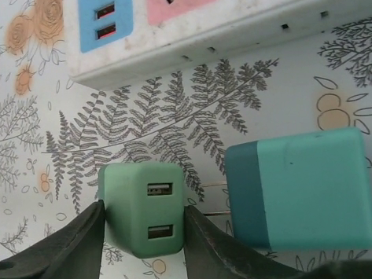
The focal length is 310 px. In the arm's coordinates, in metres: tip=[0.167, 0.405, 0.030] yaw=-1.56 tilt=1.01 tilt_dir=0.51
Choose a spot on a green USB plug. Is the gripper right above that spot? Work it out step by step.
Green USB plug: pixel (150, 221)
Where the gripper would land: (143, 212)
Gap right in the picture ≈ 0.016 m
Gap up in the picture ≈ 0.000 m
Picture right, in the arm's axes = (cos(yaw), sin(yaw)) = (cos(-1.56), sin(-1.56)) = (0.011, -1.000)
Picture up, in the arm's axes = (-sin(yaw), cos(yaw)) = (1.000, 0.011)
Move = gap right × picture right + gap up × picture up = 0.016 × (0.011, -1.000) + 0.000 × (1.000, 0.011) = (0.000, -0.016) m
New position = tip + move = (0.167, 0.405) + (0.000, -0.016) = (0.167, 0.389) m
Length of the move = √(0.000² + (-0.016)²) = 0.016 m
Lined up (within 0.02 m)? 0.016 < 0.02, so yes
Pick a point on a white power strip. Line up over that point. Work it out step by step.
White power strip: pixel (208, 24)
Where the gripper would land: (143, 212)
Gap right in the picture ≈ 0.037 m
Gap up in the picture ≈ 0.077 m
Picture right, in the arm's axes = (cos(yaw), sin(yaw)) = (cos(-1.56), sin(-1.56)) = (0.011, -1.000)
Picture up, in the arm's axes = (-sin(yaw), cos(yaw)) = (1.000, 0.011)
Move = gap right × picture right + gap up × picture up = 0.037 × (0.011, -1.000) + 0.077 × (1.000, 0.011) = (0.077, -0.036) m
New position = tip + move = (0.167, 0.405) + (0.077, -0.036) = (0.244, 0.369) m
Length of the move = √(0.077² + (-0.036)²) = 0.085 m
Already lined up (within 0.02 m)? 0.085 ≥ 0.02, so no
